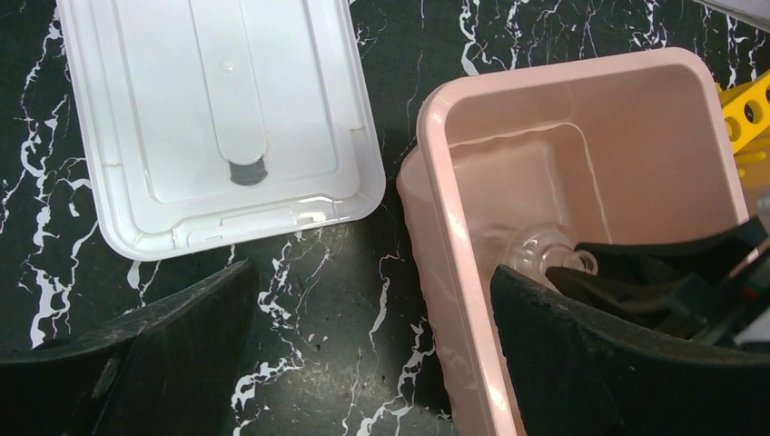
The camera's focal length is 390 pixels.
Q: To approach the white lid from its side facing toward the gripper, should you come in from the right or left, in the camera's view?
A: right
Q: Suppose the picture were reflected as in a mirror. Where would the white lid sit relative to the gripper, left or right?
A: right
